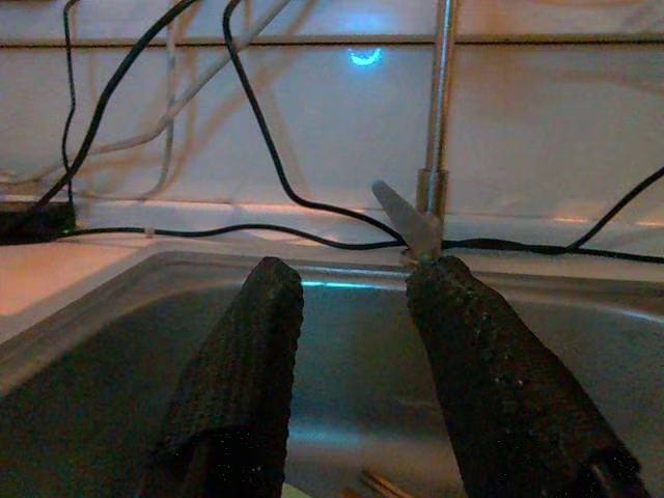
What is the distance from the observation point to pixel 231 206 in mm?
467

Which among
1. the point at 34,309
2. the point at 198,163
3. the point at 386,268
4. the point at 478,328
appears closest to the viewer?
the point at 478,328

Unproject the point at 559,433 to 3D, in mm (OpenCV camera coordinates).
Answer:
(31, 26, 56)

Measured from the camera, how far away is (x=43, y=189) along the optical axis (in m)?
0.483

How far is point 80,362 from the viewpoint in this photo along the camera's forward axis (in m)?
0.278

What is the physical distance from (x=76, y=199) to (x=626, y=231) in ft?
1.941

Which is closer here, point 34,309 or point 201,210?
point 34,309

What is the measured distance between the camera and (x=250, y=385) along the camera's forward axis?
0.063 m

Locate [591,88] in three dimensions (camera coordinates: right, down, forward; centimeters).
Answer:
(23.7, -13.9, 37.8)

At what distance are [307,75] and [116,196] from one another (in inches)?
10.45

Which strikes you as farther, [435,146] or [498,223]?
[498,223]

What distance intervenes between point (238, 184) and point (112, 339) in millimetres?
214

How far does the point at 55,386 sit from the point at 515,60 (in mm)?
438

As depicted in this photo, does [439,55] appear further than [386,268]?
No

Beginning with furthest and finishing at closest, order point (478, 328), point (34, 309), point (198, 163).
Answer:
point (198, 163), point (34, 309), point (478, 328)

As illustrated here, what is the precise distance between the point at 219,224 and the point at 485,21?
326mm

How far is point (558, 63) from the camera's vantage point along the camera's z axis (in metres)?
0.374

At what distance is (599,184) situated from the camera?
40.3 cm

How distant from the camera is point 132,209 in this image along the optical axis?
48.1 centimetres

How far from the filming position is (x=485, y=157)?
1.346ft

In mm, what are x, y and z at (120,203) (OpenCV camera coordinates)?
(-242, -44, 483)

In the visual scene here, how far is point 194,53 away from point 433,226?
28.2 centimetres

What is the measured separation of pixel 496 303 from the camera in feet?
0.250
